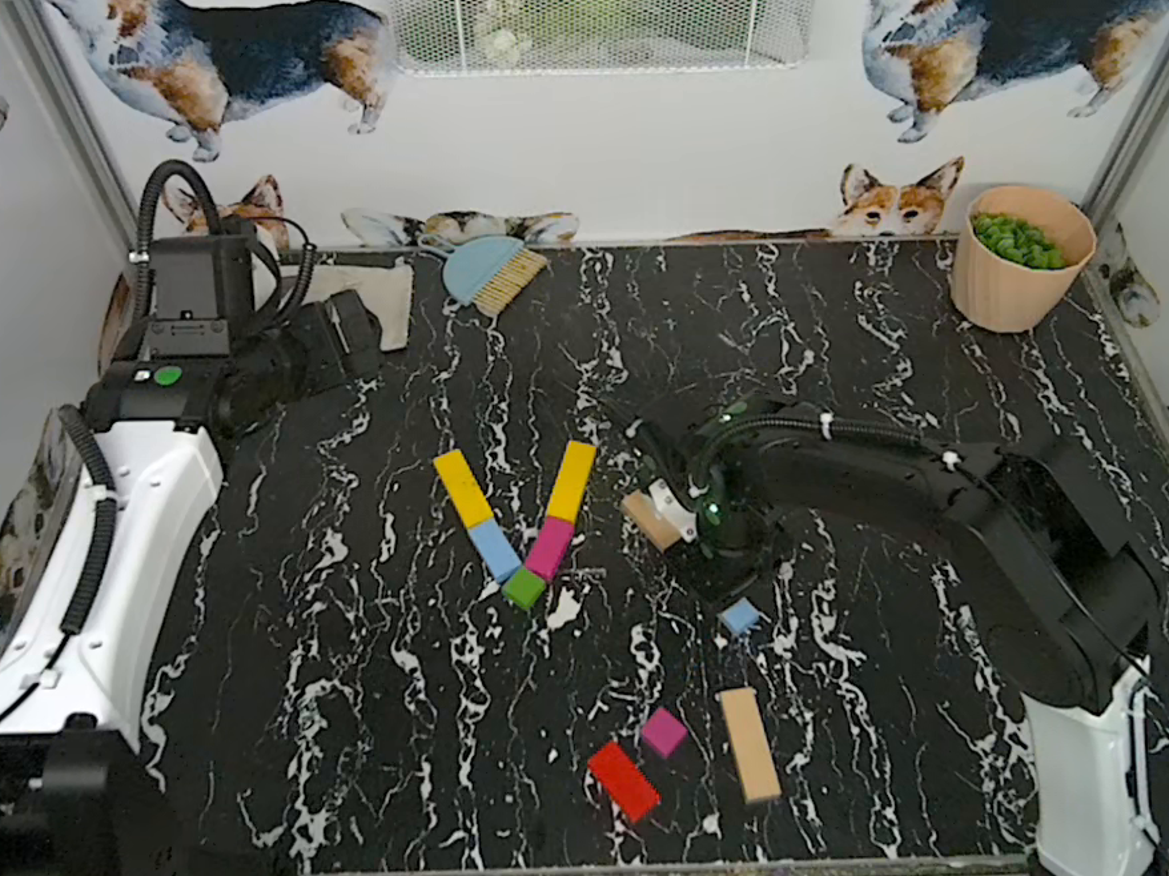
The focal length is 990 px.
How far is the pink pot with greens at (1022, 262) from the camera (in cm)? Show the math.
Physical size: about 17.3 cm
Edge pixels: (1004, 337), (1039, 187)
Apparent size = sqrt((1039 - 1004)^2 + (337 - 187)^2) = 154 px
Depth = focal length * physical size / apparent size = 990 * 17.3 / 154 = 111.2 cm
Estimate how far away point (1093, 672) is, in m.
0.529
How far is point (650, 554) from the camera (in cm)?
97.3
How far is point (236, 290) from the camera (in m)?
0.648
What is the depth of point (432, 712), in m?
0.876
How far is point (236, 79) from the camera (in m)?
1.078
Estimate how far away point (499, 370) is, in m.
1.122
